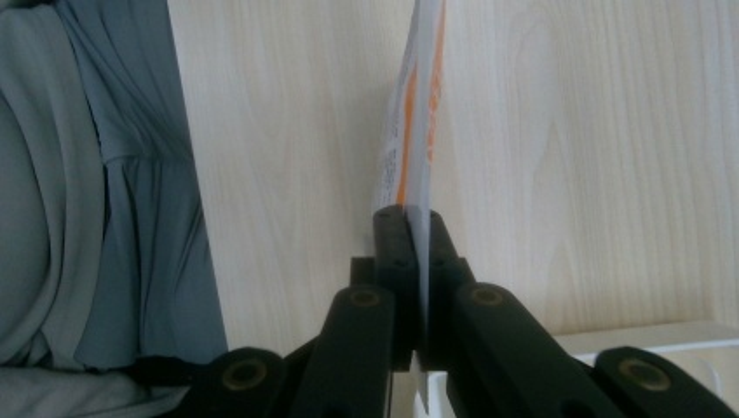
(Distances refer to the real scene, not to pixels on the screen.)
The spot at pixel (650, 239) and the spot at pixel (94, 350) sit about 450mm from each other.
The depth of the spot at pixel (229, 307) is 286mm.
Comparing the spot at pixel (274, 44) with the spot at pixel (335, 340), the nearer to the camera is the spot at pixel (335, 340).
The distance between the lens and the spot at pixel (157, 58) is 337mm.
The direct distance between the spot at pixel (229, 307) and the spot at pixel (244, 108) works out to 149mm.
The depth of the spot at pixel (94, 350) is 325mm.
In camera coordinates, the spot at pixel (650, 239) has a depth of 261mm.
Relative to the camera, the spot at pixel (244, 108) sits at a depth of 275mm.
